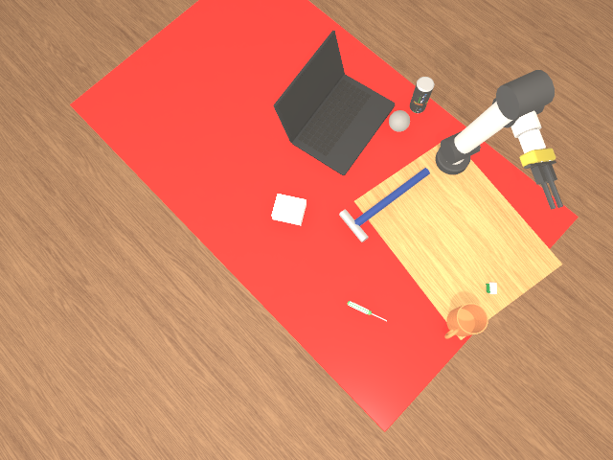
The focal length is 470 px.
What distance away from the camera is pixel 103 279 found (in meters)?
2.329

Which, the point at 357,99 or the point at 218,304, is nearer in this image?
the point at 357,99

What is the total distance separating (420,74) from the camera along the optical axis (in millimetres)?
2574

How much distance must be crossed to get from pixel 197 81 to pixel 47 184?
1.355 metres

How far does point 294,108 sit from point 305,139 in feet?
0.385

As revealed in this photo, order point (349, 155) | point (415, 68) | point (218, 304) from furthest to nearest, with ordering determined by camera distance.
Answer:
point (415, 68), point (218, 304), point (349, 155)

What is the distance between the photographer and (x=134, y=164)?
1530mm

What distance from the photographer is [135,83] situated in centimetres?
161.3

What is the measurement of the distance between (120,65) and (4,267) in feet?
4.495

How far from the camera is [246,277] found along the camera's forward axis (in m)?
1.412

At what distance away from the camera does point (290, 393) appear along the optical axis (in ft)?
7.043

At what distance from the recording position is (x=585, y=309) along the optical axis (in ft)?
7.205

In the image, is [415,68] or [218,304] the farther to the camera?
[415,68]

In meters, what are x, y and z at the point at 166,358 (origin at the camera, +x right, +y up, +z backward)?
(-0.660, -0.606, -2.211)

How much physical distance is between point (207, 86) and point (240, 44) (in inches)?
7.76

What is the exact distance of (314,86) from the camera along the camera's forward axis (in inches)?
57.70

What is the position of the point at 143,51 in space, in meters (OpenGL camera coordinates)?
(-0.573, 0.627, -1.649)

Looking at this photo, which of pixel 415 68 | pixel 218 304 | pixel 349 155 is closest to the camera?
pixel 349 155

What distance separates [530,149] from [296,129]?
0.701m

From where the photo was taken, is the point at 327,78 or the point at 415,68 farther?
the point at 415,68

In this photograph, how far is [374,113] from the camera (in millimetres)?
1532

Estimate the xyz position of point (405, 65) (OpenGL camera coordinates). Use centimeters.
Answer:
(54.7, 90.6, -259.3)

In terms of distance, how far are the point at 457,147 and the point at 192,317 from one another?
1.495m
